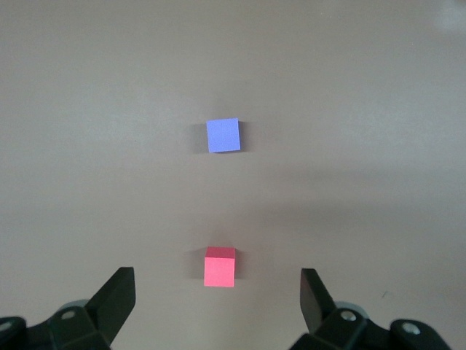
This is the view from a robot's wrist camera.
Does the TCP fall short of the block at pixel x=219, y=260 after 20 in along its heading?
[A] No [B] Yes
A
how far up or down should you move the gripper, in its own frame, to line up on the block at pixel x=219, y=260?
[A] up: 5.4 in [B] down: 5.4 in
B
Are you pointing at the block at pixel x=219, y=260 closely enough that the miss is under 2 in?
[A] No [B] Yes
A
